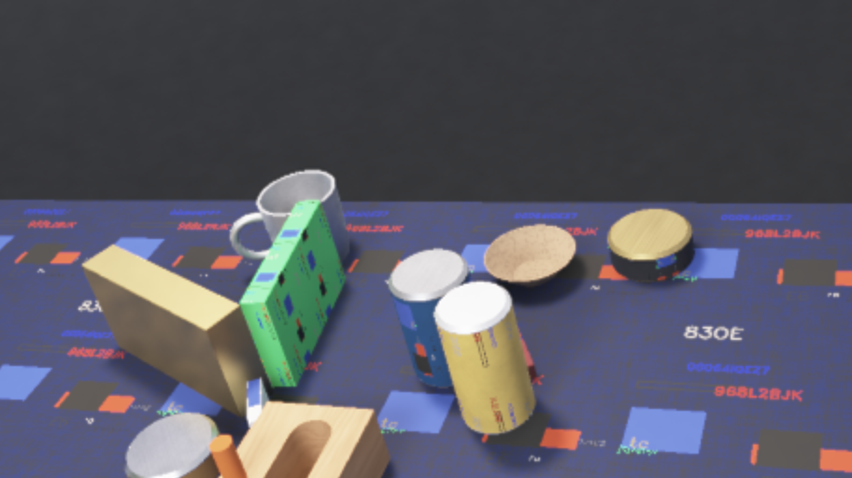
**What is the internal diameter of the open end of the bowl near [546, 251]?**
3.6in

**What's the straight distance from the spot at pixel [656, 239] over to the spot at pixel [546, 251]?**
5.0in

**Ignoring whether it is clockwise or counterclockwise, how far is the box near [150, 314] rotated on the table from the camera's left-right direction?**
44 degrees

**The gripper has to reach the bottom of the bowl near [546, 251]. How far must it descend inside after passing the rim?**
1.0in

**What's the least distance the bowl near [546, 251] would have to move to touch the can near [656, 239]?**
1.3in

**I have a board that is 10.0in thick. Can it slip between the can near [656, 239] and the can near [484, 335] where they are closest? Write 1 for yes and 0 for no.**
0

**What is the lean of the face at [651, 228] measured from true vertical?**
90 degrees

